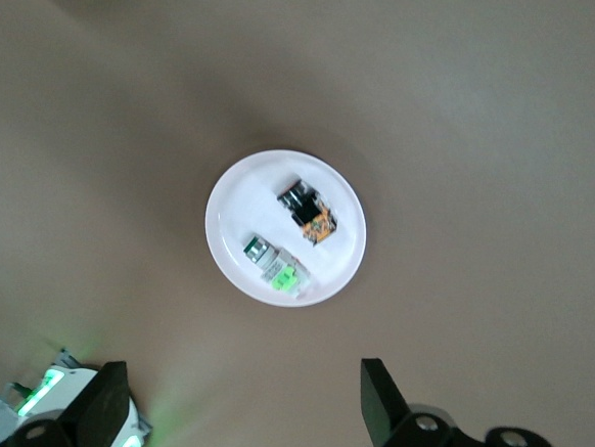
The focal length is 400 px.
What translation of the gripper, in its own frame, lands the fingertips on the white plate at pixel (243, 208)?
0.017 m to the left, 0.042 m up, 0.305 m forward.
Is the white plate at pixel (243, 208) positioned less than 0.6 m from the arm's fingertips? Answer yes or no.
Yes.
